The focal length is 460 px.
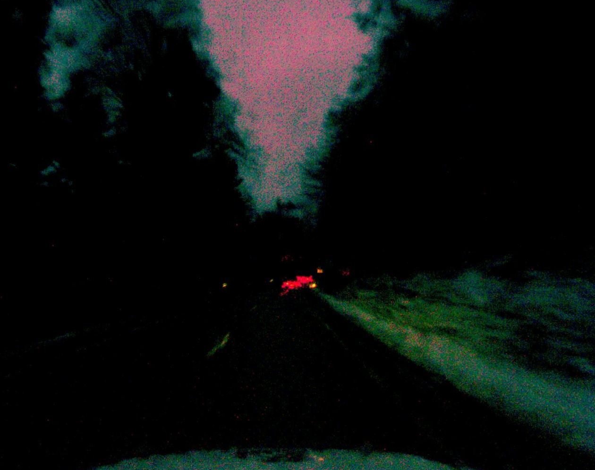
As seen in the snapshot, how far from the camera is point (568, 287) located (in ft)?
26.7

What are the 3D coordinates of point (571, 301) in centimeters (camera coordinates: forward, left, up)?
(785, -460, -111)

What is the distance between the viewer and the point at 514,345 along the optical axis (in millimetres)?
7803

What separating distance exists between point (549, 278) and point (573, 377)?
335 cm

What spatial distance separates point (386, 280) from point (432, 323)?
26.0ft

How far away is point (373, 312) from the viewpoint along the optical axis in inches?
654

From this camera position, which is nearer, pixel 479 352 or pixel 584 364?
pixel 584 364

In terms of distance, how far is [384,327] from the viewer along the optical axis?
12.5m

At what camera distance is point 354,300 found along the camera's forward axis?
21.5 meters

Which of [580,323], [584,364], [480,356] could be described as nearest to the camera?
[584,364]

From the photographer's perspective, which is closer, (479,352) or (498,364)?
(498,364)

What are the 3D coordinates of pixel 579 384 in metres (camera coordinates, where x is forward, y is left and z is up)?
(5.63, -3.45, -1.80)

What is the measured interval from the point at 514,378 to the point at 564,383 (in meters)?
0.65

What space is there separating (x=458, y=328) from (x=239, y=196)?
38.2 metres

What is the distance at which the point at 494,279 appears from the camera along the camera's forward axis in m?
10.9

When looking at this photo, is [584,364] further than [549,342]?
No

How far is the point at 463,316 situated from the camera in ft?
33.8

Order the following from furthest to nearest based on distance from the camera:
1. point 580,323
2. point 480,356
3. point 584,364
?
1. point 480,356
2. point 580,323
3. point 584,364

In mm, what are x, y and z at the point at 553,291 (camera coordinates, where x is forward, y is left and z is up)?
(8413, -4610, -1020)

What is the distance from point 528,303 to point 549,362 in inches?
77.8

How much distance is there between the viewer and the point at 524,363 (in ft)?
23.3

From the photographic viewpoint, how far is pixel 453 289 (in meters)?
12.0

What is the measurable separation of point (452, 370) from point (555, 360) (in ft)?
4.52
